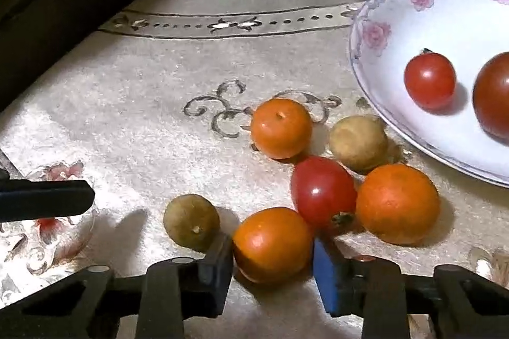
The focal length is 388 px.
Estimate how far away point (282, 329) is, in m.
0.146
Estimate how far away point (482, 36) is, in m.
0.219
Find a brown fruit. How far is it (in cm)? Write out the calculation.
Location: (191, 221)
Endpoints: (174, 243), (209, 201)
Size in pixels = sqrt((209 - 174)**2 + (243 - 201)**2) = 55 px
True size ~ 2.5 cm
Depth = focal length * true size / size in pixels = 388 * 2.5 / 55 = 17.6 cm
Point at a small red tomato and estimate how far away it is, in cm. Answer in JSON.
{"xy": [429, 79], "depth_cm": 18.0}
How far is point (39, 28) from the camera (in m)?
0.283
